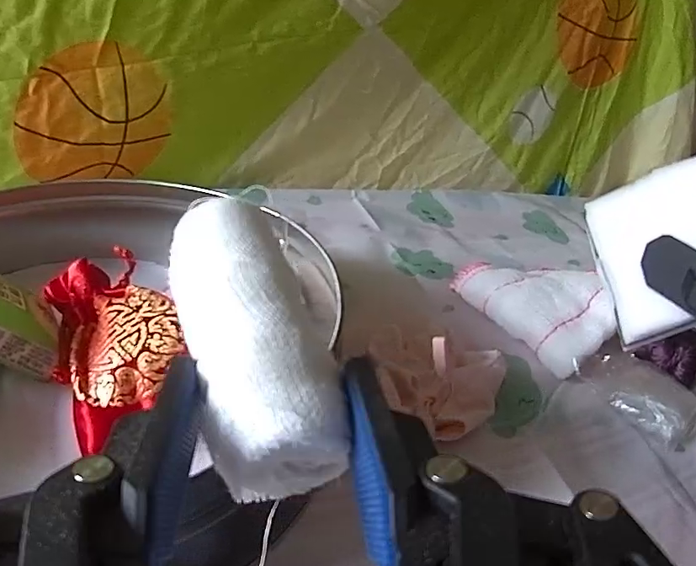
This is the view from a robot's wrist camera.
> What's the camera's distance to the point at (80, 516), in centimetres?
6.3 cm.
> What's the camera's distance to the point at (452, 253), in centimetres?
42.3 cm.
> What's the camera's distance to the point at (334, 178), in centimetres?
52.1 cm.
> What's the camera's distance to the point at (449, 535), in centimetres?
7.1 cm.
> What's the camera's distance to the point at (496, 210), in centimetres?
52.5 cm.
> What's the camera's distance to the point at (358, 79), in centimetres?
46.4 cm.
